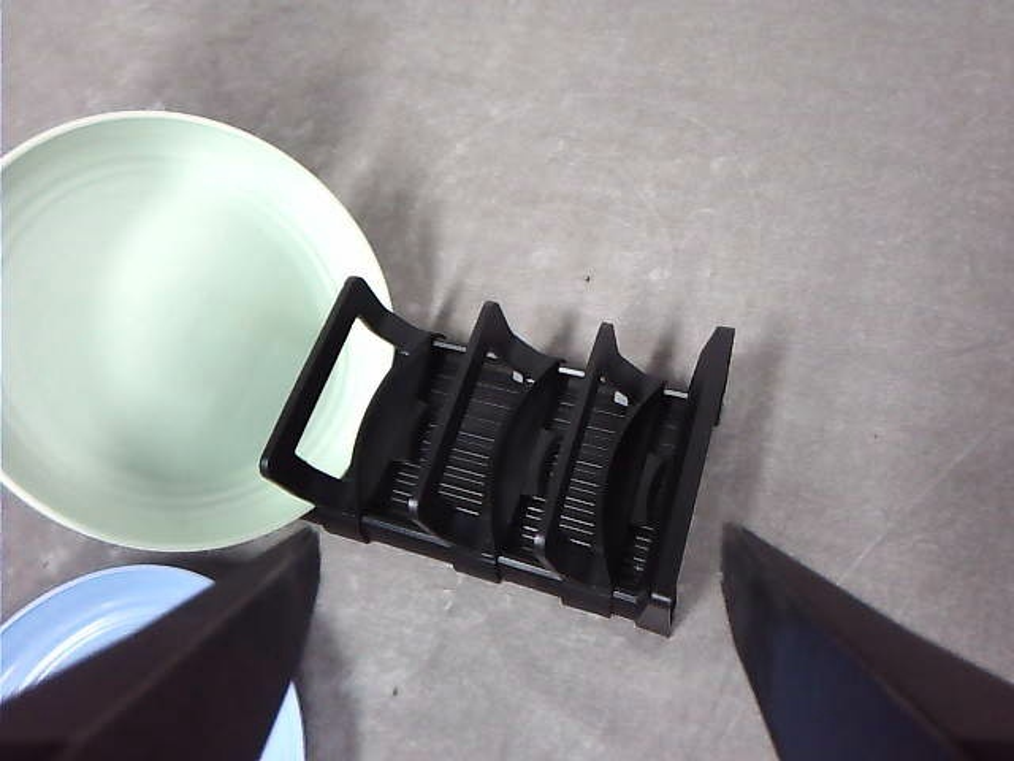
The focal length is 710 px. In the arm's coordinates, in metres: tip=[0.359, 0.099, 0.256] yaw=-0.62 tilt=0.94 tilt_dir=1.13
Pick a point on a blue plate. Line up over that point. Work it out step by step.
Blue plate: pixel (97, 609)
Spot straight below the gripper: (638, 712)
Gap right in the picture: about -0.269 m
Gap up in the picture: about 0.049 m
Picture right, in the arm's axes = (cos(yaw), sin(yaw)) = (cos(-0.62), sin(-0.62)) = (0.814, -0.581)
Picture up, in the arm's axes = (-sin(yaw), cos(yaw)) = (0.581, 0.814)
Move = gap right * picture right + gap up * picture up = -0.269 * (0.814, -0.581) + 0.049 * (0.581, 0.814) = (-0.190, 0.196) m
New position = tip + move = (0.359, 0.099) + (-0.190, 0.196) = (0.169, 0.295) m
Length of the move = sqrt((-0.190)^2 + 0.196^2) = 0.273 m
Lined up before moving (within 0.02 m)? 0.273 >= 0.02, so no
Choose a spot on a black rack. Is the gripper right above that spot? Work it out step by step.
Black rack: pixel (504, 463)
Spot straight below the gripper: (638, 712)
Gap right in the picture: about -0.052 m
Gap up in the picture: about 0.104 m
Picture right, in the arm's axes = (cos(yaw), sin(yaw)) = (cos(-0.62), sin(-0.62)) = (0.814, -0.581)
Picture up, in the arm's axes = (-sin(yaw), cos(yaw)) = (0.581, 0.814)
Move = gap right * picture right + gap up * picture up = -0.052 * (0.814, -0.581) + 0.104 * (0.581, 0.814) = (0.018, 0.115) m
New position = tip + move = (0.359, 0.099) + (0.018, 0.115) = (0.377, 0.214) m
Length of the move = sqrt(0.018^2 + 0.115^2) = 0.116 m
Lined up (within 0.02 m)? 0.116 >= 0.02, so no
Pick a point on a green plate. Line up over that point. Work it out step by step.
Green plate: pixel (178, 257)
Spot straight below the gripper: (638, 712)
Gap right in the picture: about -0.196 m
Gap up in the picture: about 0.190 m
Picture right, in the arm's axes = (cos(yaw), sin(yaw)) = (cos(-0.62), sin(-0.62)) = (0.814, -0.581)
Picture up, in the arm's axes = (-sin(yaw), cos(yaw)) = (0.581, 0.814)
Move = gap right * picture right + gap up * picture up = -0.196 * (0.814, -0.581) + 0.190 * (0.581, 0.814) = (-0.049, 0.269) m
New position = tip + move = (0.359, 0.099) + (-0.049, 0.269) = (0.310, 0.368) m
Length of the move = sqrt((-0.049)^2 + 0.269^2) = 0.273 m
Lined up before moving (within 0.02 m)? 0.273 >= 0.02, so no
